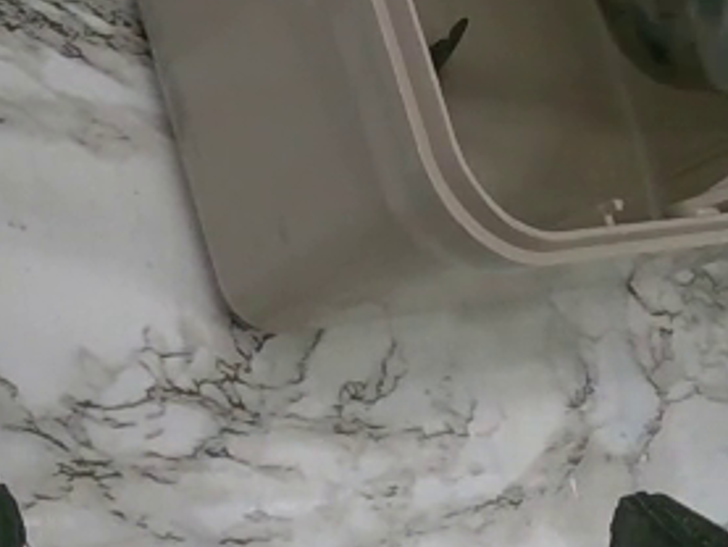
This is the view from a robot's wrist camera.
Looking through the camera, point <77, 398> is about 23.9 centimeters away.
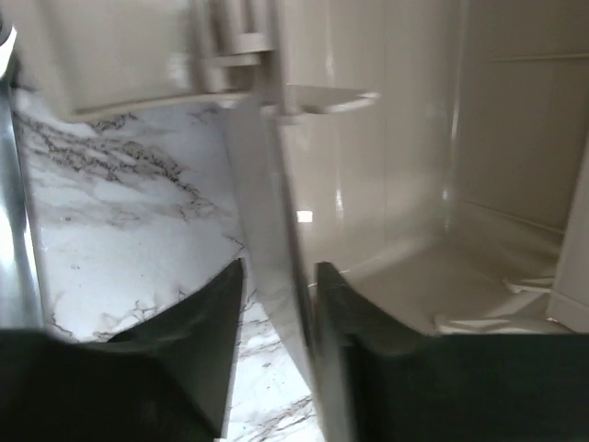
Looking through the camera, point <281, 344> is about 27.8 centimeters away.
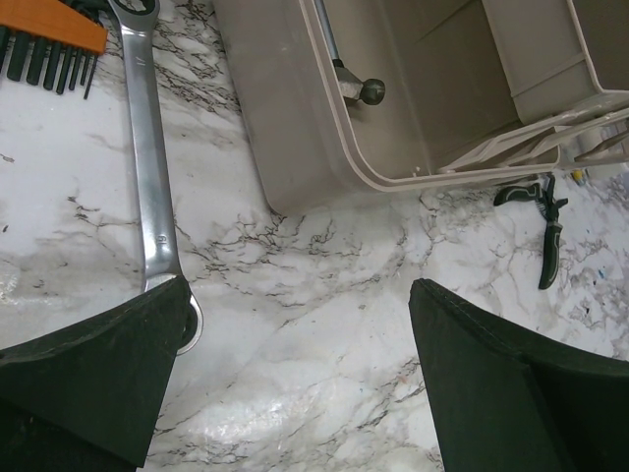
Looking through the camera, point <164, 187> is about 22.5 centimeters away.
